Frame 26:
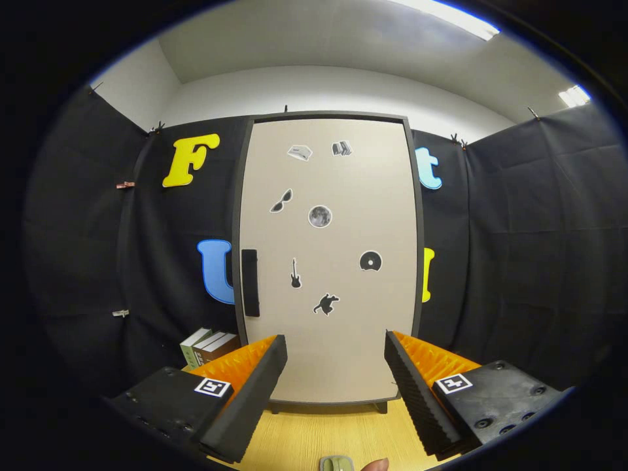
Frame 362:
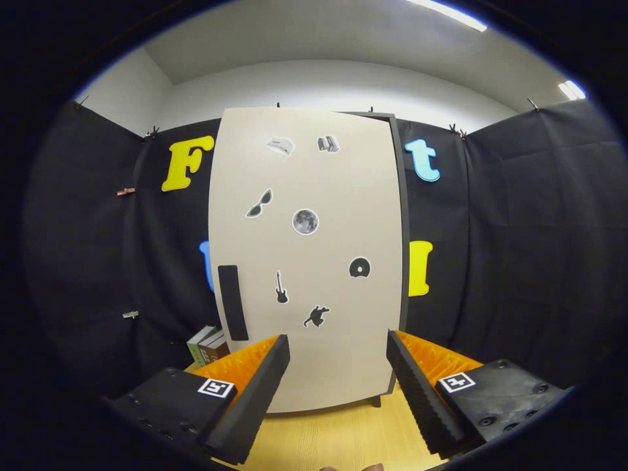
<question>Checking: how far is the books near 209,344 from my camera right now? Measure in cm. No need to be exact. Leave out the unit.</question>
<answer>51</answer>
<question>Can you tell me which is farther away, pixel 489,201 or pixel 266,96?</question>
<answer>pixel 266,96</answer>
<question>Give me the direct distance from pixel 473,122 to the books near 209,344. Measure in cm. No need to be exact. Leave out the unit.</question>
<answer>232</answer>
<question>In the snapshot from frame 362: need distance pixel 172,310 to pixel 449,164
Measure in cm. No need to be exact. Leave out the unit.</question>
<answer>191</answer>
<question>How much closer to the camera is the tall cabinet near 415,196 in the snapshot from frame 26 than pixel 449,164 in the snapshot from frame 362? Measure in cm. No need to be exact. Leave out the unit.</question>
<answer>72</answer>
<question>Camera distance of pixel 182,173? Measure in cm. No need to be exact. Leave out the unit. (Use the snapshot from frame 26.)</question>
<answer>88</answer>
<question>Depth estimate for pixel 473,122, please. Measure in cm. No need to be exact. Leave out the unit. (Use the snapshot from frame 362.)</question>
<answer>118</answer>
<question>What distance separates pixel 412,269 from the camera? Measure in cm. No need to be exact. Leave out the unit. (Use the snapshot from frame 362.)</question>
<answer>108</answer>
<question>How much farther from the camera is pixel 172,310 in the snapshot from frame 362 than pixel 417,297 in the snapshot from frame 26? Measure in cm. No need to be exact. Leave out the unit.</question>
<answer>53</answer>
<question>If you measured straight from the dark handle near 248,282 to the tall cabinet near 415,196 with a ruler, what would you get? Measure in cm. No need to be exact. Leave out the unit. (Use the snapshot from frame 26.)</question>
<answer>38</answer>
